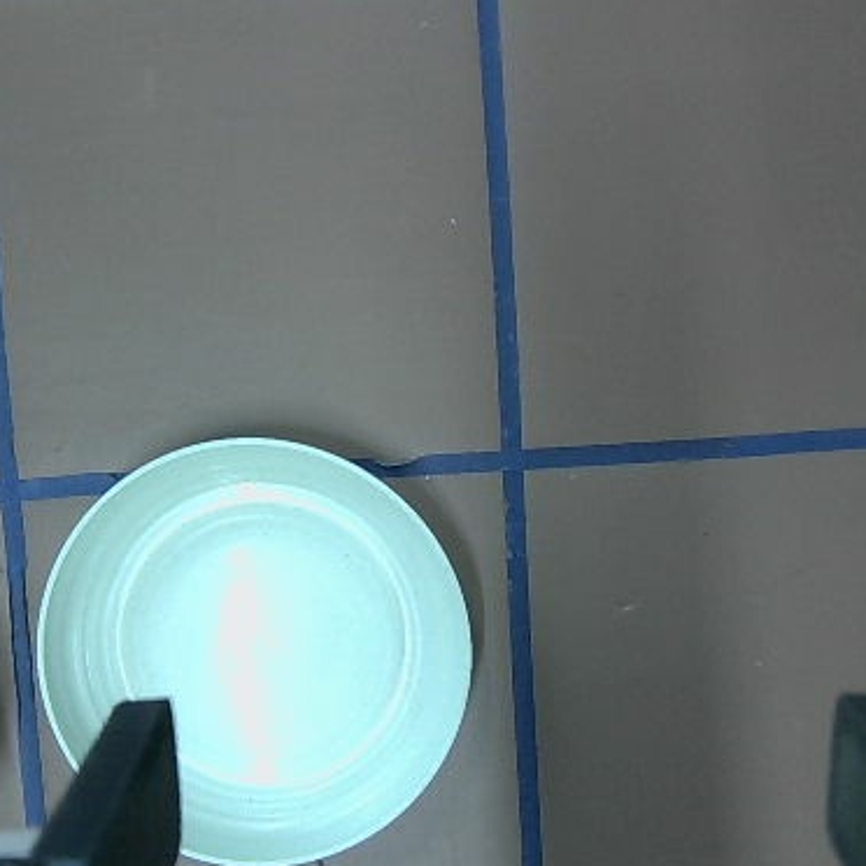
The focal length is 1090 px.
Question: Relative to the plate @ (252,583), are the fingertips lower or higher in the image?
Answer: The fingertips are lower in the image.

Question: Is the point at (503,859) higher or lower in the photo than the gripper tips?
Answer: In the photo, the point at (503,859) appears lower than the gripper tips.

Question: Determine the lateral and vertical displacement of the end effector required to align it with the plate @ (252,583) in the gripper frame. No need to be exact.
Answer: It's 0.10 meters left and 0.09 meters down in the gripper's frame.

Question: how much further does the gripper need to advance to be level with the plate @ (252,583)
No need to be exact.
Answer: 0.34 meters ahead.

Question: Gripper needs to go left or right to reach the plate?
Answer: I'm going with left.

